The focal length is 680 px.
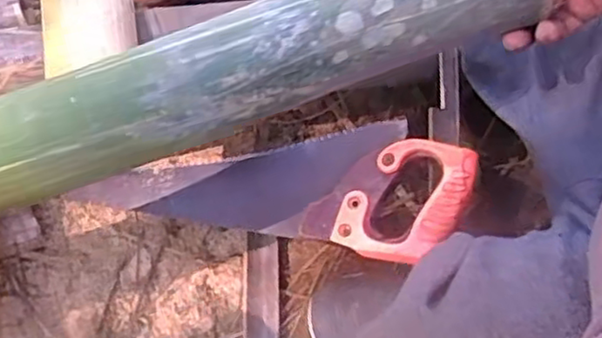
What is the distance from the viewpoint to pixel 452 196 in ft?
1.94

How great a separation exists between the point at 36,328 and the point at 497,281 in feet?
1.77

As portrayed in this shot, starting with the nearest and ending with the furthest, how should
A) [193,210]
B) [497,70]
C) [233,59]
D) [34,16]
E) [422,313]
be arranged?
[422,313] → [233,59] → [497,70] → [193,210] → [34,16]

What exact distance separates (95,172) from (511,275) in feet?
0.89

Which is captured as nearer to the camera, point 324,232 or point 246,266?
point 324,232

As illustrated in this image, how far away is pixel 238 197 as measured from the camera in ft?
2.24

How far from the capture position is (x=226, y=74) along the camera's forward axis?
17.00 inches

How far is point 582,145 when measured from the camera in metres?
0.52

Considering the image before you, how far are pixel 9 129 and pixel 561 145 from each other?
1.341 ft

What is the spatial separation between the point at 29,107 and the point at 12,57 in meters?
0.19

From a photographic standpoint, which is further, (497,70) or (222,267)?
(222,267)

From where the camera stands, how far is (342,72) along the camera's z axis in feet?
1.47

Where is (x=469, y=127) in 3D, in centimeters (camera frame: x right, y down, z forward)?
(18.3, -4.5, 73.1)

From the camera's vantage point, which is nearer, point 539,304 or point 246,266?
point 539,304

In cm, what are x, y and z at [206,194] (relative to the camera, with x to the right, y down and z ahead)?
(-9.7, 2.6, 69.5)

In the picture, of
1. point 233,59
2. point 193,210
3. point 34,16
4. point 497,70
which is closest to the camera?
point 233,59

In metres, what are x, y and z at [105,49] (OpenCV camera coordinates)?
(-0.155, -0.095, 0.542)

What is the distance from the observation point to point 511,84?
1.938 feet

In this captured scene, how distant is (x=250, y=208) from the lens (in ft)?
2.22

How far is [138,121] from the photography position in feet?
1.42

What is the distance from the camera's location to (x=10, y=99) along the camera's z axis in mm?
442

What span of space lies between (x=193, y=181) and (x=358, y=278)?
197 mm

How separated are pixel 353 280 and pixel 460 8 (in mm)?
336
